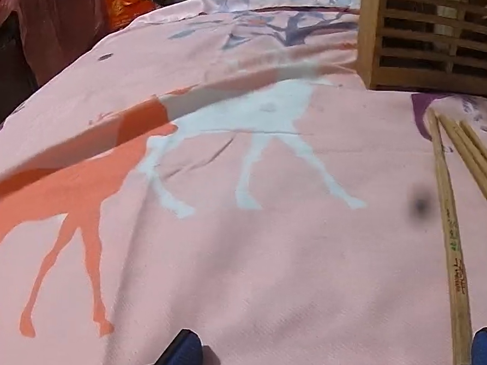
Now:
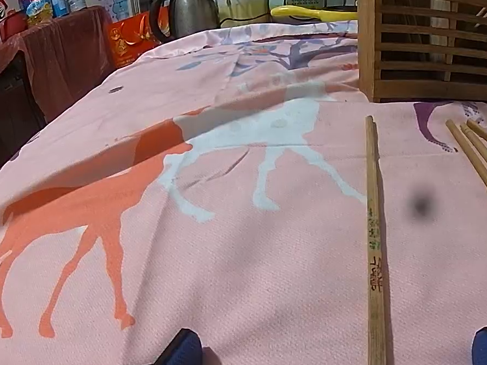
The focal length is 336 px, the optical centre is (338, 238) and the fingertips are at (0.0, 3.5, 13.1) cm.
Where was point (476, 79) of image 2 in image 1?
[479, 73]
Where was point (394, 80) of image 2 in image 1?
[393, 67]
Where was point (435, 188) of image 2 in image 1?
[428, 192]
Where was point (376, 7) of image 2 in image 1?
out of view
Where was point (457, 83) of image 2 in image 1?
[459, 75]
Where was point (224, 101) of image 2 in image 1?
[214, 79]
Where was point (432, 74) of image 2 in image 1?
[434, 64]
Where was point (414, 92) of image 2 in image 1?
[413, 81]
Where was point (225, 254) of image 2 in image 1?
[204, 257]
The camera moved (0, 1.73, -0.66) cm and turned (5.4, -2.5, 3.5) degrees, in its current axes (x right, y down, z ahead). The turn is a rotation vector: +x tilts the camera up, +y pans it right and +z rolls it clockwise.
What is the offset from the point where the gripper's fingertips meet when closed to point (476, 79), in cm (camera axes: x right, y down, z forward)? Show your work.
Match in image 1: (479, 73)
Lens distortion: too large to triangulate
Depth by eye ≈ 27.3 cm
Right of the camera ≈ 13.1 cm
Down from the camera ≈ -15.0 cm
From the fingertips = (right, down, depth) - fingertips = (13.1, -15.0, 27.3) - (0.0, 3.5, 13.1) = (13.1, -18.5, 14.2) cm
Between the fingers? no
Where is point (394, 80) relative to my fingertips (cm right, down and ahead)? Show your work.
Match in image 1: (393, 67)
Lens distortion: too large to triangulate
Depth by eye ≈ 26.1 cm
Right of the camera ≈ 4.7 cm
Down from the camera ≈ -13.5 cm
From the fingertips = (right, down, depth) - fingertips = (4.7, -13.5, 26.1) - (0.0, 3.5, 13.1) = (4.7, -17.0, 13.0) cm
Between the fingers? no
